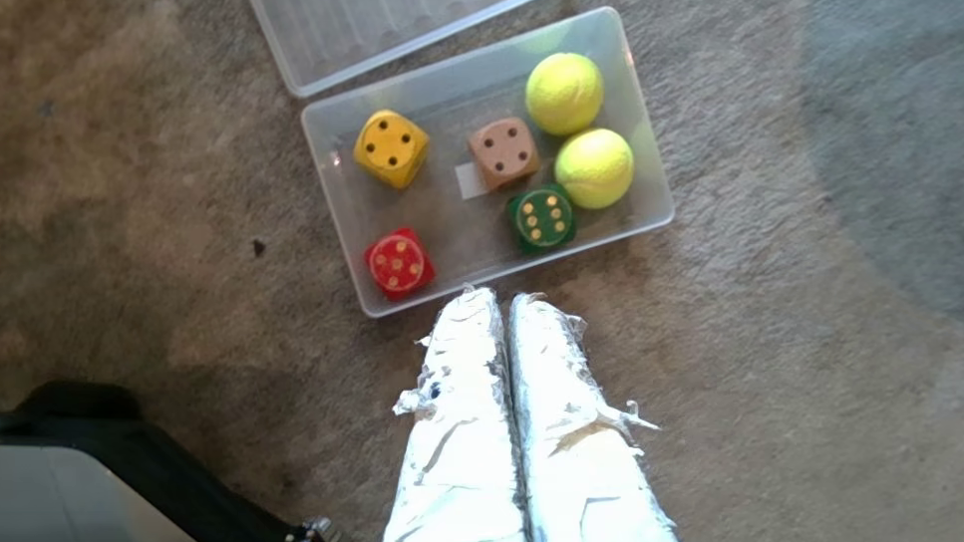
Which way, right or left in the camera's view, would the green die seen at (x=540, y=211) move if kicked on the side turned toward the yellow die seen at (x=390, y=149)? Right
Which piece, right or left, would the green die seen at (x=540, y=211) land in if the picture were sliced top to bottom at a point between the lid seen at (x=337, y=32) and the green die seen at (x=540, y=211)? Right
